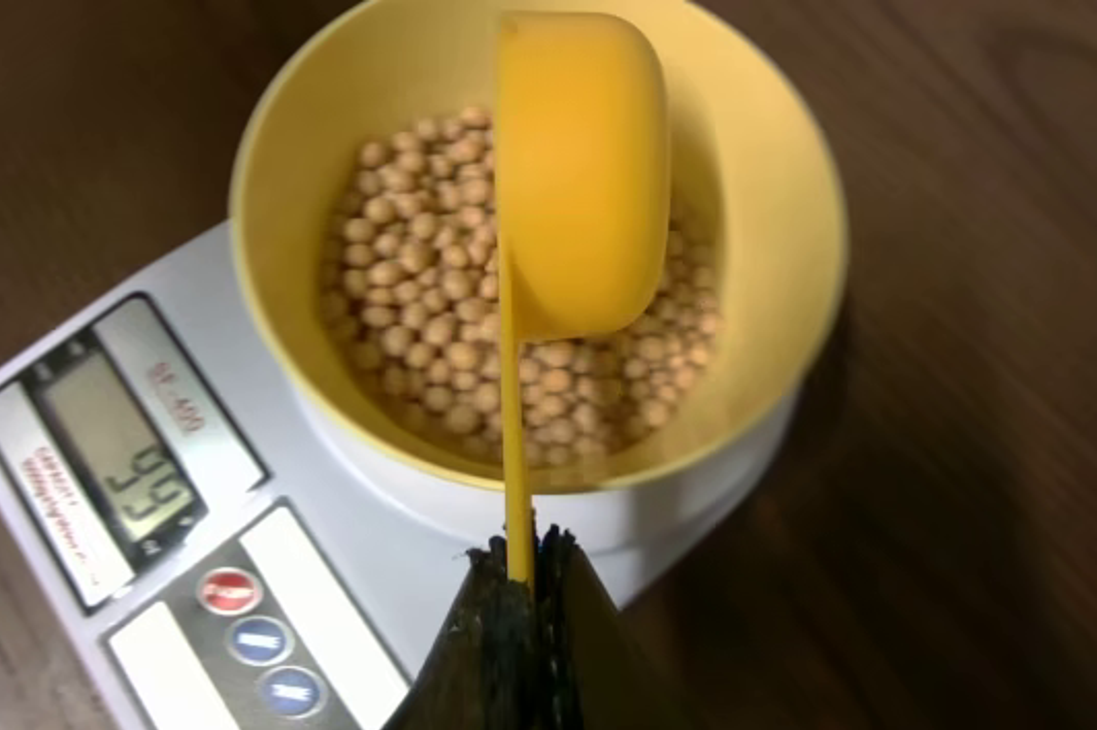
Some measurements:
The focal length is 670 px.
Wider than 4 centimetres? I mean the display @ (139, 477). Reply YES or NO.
NO
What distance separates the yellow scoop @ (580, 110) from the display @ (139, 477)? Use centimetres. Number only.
14.3
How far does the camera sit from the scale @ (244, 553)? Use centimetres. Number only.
16.5
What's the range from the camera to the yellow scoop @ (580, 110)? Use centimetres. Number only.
10.8
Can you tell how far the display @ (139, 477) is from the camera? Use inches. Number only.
6.7
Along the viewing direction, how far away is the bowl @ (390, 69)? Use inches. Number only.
6.1
